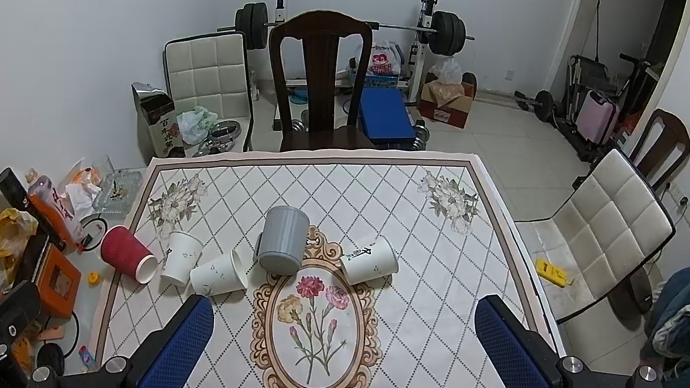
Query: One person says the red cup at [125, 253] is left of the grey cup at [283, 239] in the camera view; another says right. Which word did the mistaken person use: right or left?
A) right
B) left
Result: A
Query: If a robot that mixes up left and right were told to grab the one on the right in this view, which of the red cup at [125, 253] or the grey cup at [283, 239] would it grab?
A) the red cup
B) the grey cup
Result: A
